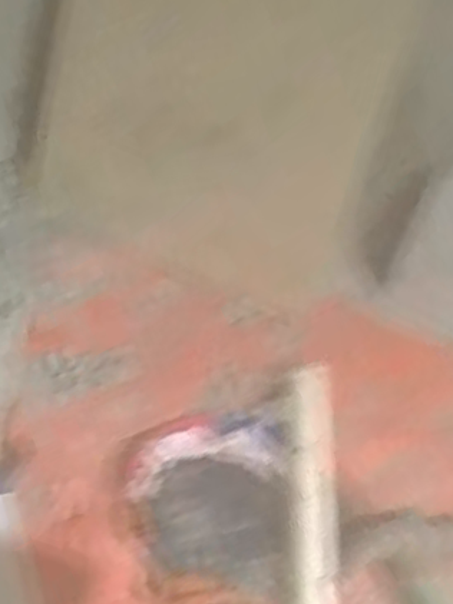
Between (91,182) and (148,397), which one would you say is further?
(91,182)

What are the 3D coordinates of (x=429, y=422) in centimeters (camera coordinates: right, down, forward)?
(16.7, 10.1, 69.9)

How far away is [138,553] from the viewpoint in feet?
1.870

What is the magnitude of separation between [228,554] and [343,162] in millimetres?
332

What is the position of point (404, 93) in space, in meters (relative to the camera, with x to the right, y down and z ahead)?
(0.138, -0.161, 0.667)

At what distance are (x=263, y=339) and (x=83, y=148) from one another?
0.807 ft

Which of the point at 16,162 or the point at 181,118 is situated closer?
the point at 181,118

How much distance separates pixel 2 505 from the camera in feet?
1.911

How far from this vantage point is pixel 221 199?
737 millimetres

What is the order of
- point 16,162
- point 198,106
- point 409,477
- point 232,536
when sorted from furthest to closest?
point 16,162
point 198,106
point 409,477
point 232,536

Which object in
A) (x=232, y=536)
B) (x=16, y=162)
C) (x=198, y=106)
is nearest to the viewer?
(x=232, y=536)

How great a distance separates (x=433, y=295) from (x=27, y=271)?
0.362m

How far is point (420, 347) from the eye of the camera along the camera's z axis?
74.4 centimetres

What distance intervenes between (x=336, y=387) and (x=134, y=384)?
0.549ft

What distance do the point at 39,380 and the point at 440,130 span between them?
379 mm

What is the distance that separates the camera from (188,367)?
0.699 meters

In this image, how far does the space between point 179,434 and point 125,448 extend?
0.145 feet

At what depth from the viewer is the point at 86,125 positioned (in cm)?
77.6

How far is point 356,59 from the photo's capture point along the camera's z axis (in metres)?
0.665

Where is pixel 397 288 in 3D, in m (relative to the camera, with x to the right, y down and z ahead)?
(0.150, -0.011, 0.749)

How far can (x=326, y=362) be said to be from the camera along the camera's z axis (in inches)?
27.74

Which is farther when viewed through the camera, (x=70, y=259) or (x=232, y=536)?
(x=70, y=259)

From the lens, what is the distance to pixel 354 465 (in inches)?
25.90
